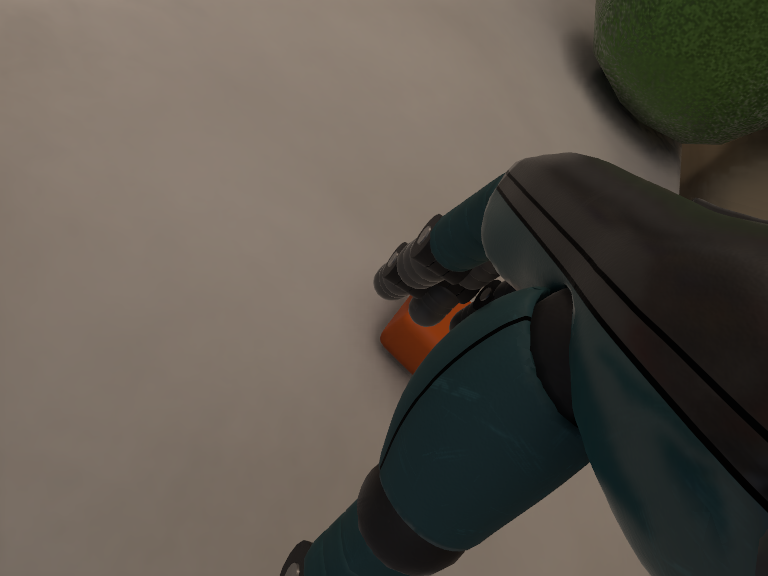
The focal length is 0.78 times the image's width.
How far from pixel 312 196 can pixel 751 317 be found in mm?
394

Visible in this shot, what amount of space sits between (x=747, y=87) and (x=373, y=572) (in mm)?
781

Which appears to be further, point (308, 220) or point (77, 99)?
point (308, 220)

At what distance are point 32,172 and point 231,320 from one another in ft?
0.437

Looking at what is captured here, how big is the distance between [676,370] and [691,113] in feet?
2.643

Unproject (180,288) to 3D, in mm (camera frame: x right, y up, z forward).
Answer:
(-116, 0, 346)

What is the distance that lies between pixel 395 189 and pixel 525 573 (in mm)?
296

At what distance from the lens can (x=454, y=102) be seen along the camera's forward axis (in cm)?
61.3

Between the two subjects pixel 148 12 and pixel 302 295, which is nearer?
pixel 302 295

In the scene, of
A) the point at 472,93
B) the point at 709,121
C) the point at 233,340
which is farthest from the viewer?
the point at 709,121

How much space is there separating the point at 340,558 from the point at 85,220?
282 mm

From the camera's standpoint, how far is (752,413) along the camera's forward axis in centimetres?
5.7

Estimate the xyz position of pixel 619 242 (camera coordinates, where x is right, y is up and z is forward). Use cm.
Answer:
(3.2, 0.6, 8.3)

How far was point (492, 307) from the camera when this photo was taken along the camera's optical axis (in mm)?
96

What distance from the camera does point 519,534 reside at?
39.7cm

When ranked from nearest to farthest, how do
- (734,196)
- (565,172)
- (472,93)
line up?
(565,172) → (472,93) → (734,196)

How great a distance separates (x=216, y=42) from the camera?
1.508ft

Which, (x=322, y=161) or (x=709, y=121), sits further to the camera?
(x=709, y=121)

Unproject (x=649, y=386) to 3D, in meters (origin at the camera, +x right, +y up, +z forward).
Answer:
(0.029, -0.011, 0.066)

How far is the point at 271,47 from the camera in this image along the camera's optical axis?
0.493 meters

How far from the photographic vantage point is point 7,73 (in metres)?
0.349

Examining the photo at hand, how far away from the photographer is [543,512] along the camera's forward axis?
0.418 meters

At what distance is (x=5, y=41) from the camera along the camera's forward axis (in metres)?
0.359
